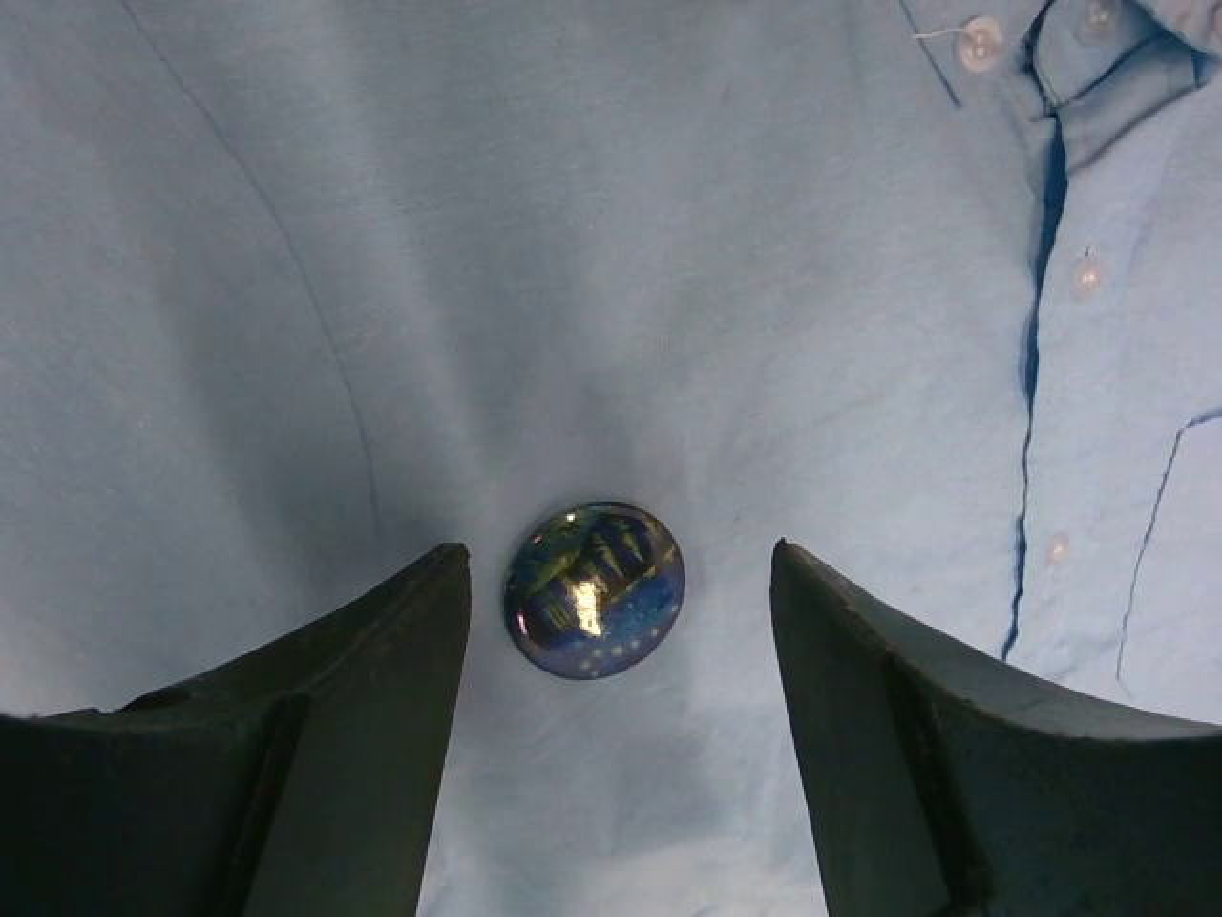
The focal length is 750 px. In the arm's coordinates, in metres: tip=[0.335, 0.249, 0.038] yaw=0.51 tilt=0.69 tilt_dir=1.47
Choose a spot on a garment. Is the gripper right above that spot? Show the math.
Garment: at (375, 281)
Spot straight below the gripper: (583, 526)
Error right in the picture: about -0.039 m
Error up in the picture: about 0.054 m
Picture right, in the arm's axes = (cos(yaw), sin(yaw)) = (cos(0.51), sin(0.51)) = (0.873, 0.488)
Picture up, in the arm's axes = (-sin(yaw), cos(yaw)) = (-0.488, 0.873)
Move = error right * picture right + error up * picture up = -0.039 * (0.873, 0.488) + 0.054 * (-0.488, 0.873) = (-0.060, 0.028) m
Goal = tip + move = (0.335, 0.249) + (-0.060, 0.028) = (0.275, 0.277) m
Distance to move = sqrt((-0.060)^2 + 0.028^2) = 0.066 m
Lined up (within 0.02 m)? 0.066 >= 0.02, so no
